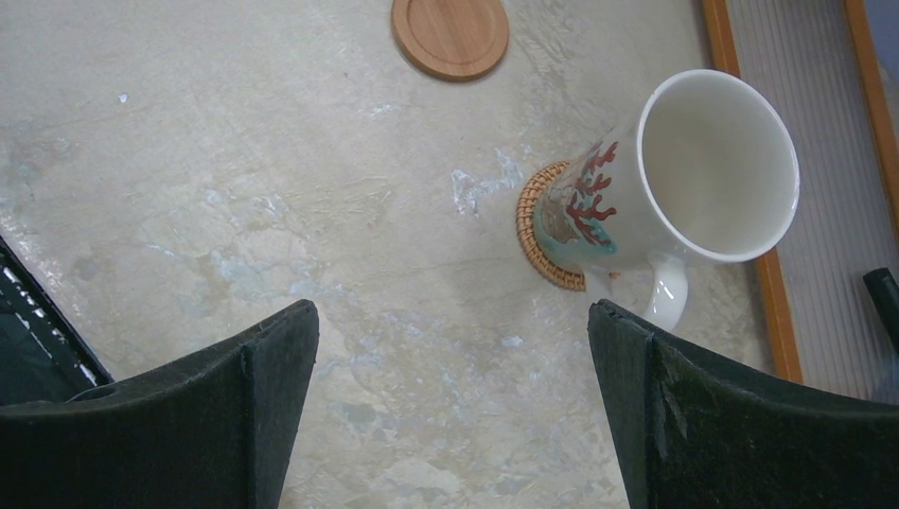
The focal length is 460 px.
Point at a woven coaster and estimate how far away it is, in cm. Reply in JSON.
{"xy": [563, 278], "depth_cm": 33.8}
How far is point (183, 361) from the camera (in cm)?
9.2
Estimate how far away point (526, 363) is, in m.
0.327
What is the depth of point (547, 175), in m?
0.346
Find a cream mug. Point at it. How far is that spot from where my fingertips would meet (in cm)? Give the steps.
Where the fingertips would meet: pixel (453, 309), depth ≈ 15.0 cm
Cream mug: pixel (675, 198), depth ≈ 28.7 cm
Forward = object depth - fingertip depth = 28.7 - 15.0 = 13.7 cm
Right of the fingertips ≈ 13.8 cm
Down from the fingertips ≈ -5.5 cm
Straight-line distance = √(forward² + right² + down²) = √(13.7² + 13.8² + (-5.5)²) = 20.2 cm
